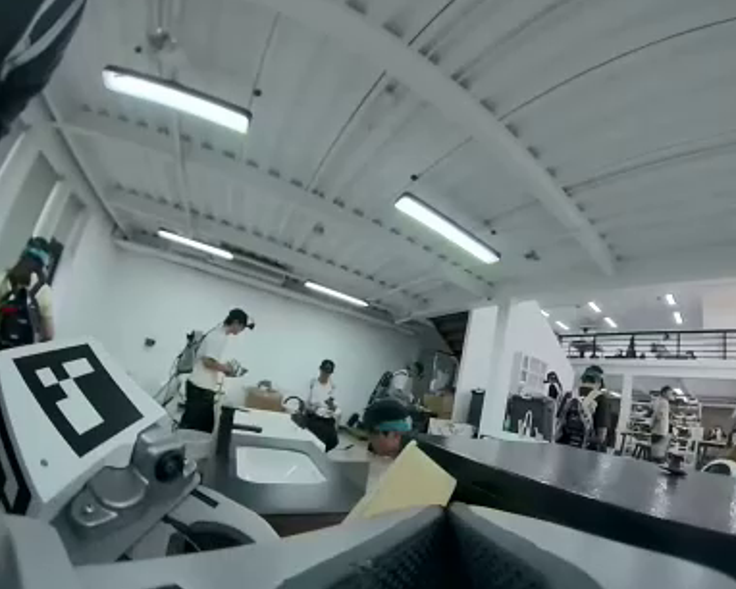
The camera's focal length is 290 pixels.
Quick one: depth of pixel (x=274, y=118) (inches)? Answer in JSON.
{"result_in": 103.1}
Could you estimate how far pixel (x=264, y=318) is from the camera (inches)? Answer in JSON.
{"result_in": 224.3}
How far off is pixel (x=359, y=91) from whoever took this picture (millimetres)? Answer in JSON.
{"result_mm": 2140}
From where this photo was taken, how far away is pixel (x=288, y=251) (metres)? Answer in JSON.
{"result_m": 5.393}
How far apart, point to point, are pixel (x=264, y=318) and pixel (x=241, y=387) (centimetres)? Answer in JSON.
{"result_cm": 135.7}
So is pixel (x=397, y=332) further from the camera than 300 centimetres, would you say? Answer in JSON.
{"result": true}
